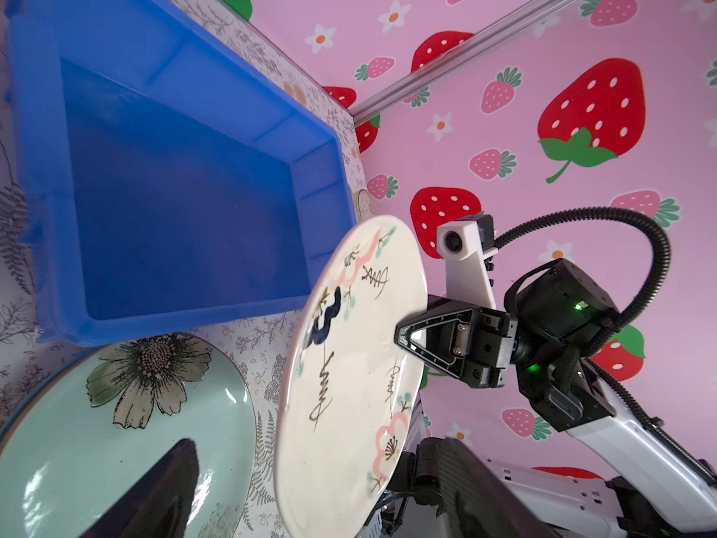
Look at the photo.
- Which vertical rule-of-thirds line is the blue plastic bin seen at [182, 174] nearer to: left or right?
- left
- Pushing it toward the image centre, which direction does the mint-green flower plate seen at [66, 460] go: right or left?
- right
